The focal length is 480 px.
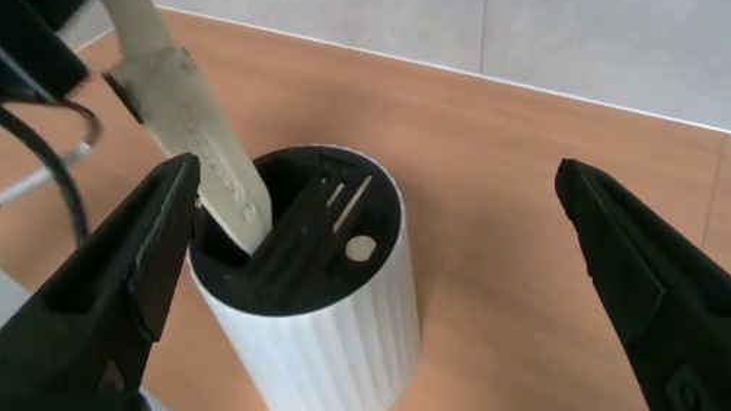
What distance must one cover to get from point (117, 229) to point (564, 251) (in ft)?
1.697

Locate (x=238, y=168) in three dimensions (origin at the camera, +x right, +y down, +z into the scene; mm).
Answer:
(-78, -23, 286)

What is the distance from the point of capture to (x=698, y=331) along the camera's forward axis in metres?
0.077

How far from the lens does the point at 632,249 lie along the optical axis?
0.091 m

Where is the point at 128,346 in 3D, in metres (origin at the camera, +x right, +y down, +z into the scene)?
(-0.040, 0.024, 0.080)

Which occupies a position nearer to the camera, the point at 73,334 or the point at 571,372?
the point at 73,334

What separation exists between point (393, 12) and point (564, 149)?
1.123 ft

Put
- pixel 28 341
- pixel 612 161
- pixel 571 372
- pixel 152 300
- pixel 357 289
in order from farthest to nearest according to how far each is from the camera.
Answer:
1. pixel 612 161
2. pixel 571 372
3. pixel 357 289
4. pixel 152 300
5. pixel 28 341

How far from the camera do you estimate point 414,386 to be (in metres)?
0.445

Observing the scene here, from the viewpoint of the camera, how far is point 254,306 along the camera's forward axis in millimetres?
281

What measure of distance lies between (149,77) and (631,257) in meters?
0.226

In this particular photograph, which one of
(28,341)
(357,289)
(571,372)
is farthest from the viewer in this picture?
(571,372)

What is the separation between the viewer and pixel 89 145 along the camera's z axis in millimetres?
768

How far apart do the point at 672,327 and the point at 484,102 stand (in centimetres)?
67.5

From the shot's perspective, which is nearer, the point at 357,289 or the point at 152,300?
the point at 152,300

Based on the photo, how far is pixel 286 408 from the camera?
38.9cm

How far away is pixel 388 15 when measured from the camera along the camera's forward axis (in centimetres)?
76.3

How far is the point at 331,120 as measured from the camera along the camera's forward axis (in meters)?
0.726

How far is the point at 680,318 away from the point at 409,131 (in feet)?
2.065

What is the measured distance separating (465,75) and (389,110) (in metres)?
0.144

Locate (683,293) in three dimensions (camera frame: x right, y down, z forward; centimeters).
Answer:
(5.2, 1.4, 8.1)

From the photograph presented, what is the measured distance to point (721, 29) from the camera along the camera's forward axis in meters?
0.549

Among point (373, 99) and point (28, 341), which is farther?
point (373, 99)
